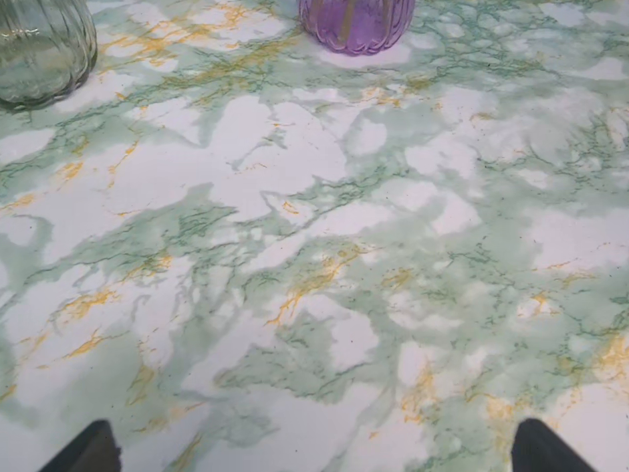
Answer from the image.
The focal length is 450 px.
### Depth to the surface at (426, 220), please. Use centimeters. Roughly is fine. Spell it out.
thirty-one centimetres

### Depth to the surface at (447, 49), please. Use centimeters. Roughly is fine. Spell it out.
forty-two centimetres

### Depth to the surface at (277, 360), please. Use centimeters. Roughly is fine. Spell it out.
twenty-five centimetres

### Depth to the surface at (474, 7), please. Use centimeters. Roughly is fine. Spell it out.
forty-seven centimetres

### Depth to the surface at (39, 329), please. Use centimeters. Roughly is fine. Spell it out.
twenty-four centimetres

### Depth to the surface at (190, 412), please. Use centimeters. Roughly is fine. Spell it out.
twenty-three centimetres

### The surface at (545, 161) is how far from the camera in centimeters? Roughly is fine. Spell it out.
thirty-six centimetres

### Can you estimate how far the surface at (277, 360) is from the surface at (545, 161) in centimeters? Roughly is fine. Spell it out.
twenty-six centimetres

